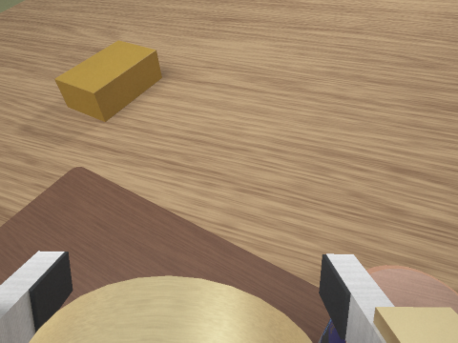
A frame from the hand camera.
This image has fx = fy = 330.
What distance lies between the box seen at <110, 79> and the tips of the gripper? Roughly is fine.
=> 0.40m
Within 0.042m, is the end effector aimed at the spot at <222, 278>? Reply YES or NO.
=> NO
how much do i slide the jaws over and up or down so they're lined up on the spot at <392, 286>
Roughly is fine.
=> right by 0.10m, down by 0.03m
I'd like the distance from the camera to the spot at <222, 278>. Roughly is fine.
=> 0.30m
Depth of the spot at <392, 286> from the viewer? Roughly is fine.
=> 0.17m
